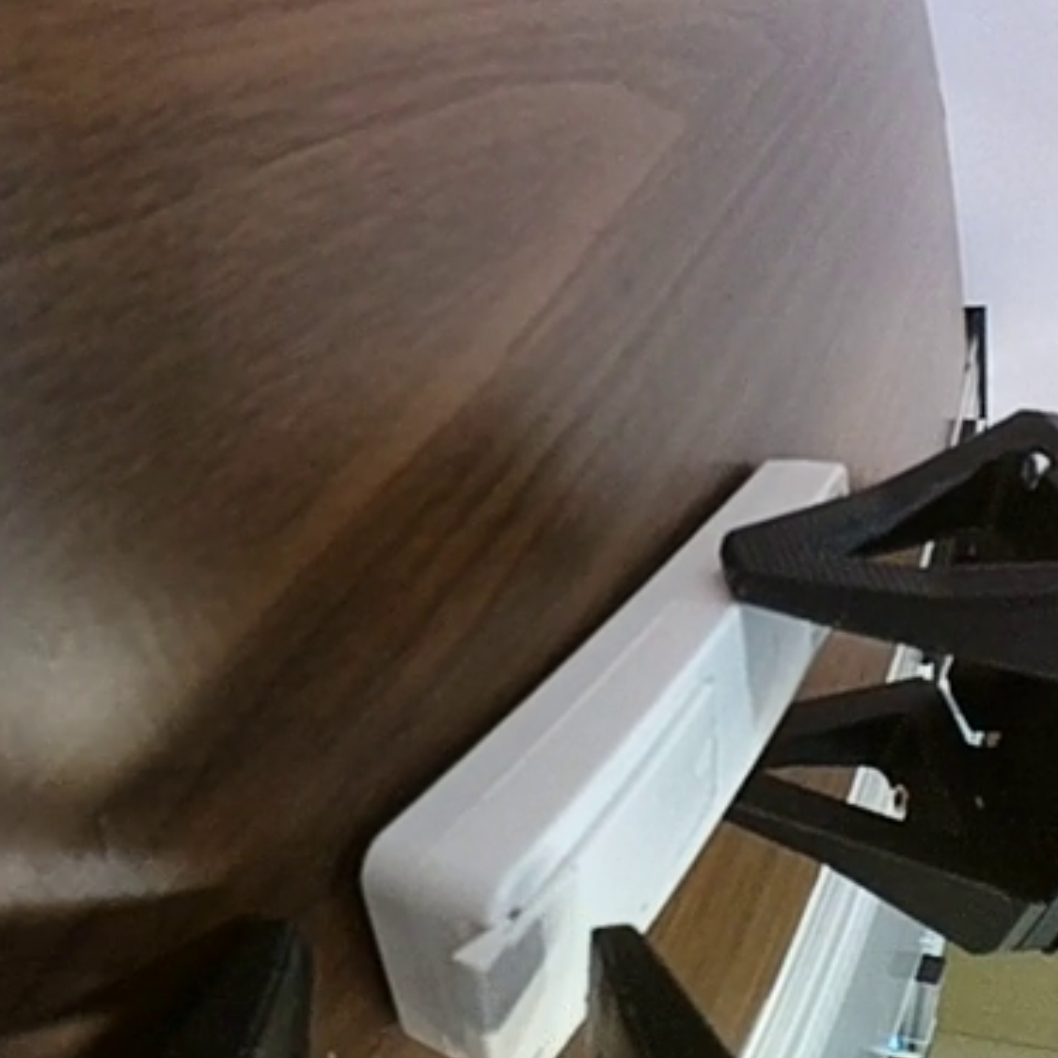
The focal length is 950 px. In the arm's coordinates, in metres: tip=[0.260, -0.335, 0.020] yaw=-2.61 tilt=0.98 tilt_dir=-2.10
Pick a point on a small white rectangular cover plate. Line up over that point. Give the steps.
Small white rectangular cover plate: at (565, 828)
Where the gripper would land: (446, 967)
Error right in the picture ≈ 0.014 m
Error up in the picture ≈ 0.012 m
Picture right, in the arm's axes = (cos(yaw), sin(yaw)) = (cos(-2.61), sin(-2.61)) = (-0.862, -0.507)
Picture up, in the arm's axes = (-sin(yaw), cos(yaw)) = (0.507, -0.862)
Move = error right · picture right + error up · picture up = 0.014 · (-0.862, -0.507) + 0.012 · (0.507, -0.862) = (-0.006, -0.017) m
Target = tip + move = (0.260, -0.335) + (-0.006, -0.017) = (0.254, -0.352) m
Length of the move = √((-0.006)² + (-0.017)²) = 0.018 m
Lined up to begin with (within 0.02 m)? 0.018 < 0.02, so yes
